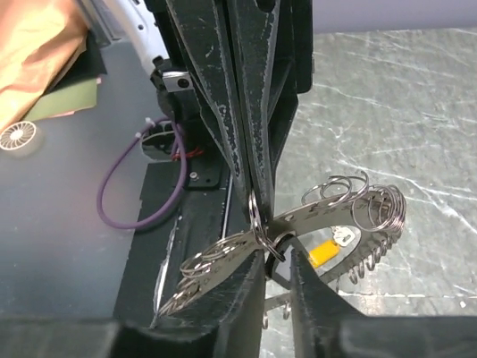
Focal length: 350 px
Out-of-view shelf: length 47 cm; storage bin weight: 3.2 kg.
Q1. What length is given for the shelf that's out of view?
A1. 47 cm

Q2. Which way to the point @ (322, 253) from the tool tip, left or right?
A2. Right

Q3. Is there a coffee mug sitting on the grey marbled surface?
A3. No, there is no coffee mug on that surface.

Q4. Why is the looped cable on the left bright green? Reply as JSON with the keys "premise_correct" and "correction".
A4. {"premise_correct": false, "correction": "The looped cable is purple, not green."}

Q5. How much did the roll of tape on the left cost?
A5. I can't tell its price from the photo.

